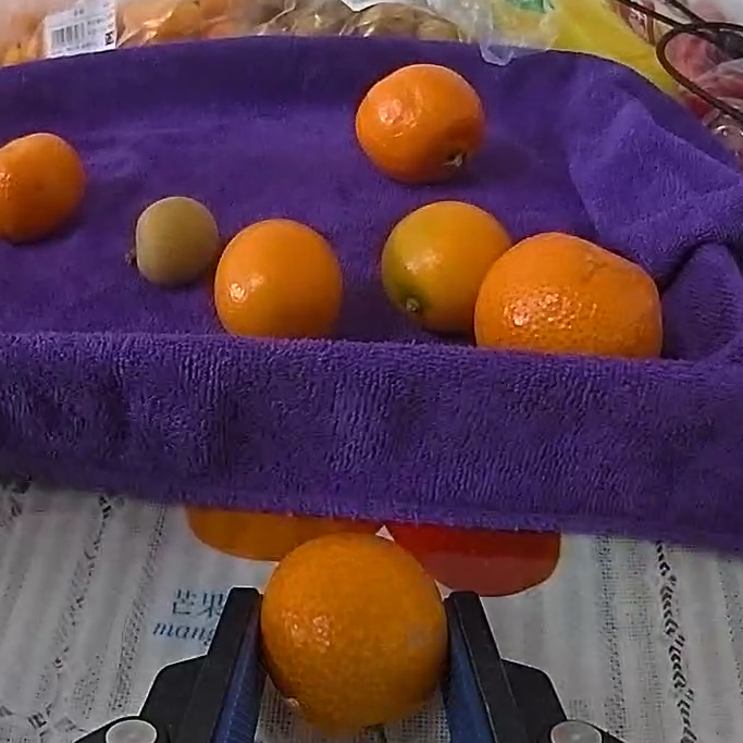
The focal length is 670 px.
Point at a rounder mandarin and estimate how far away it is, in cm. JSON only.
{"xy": [354, 645], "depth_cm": 9.7}
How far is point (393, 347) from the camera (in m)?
0.121
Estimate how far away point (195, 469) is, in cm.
13.5
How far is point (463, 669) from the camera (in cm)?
9.3
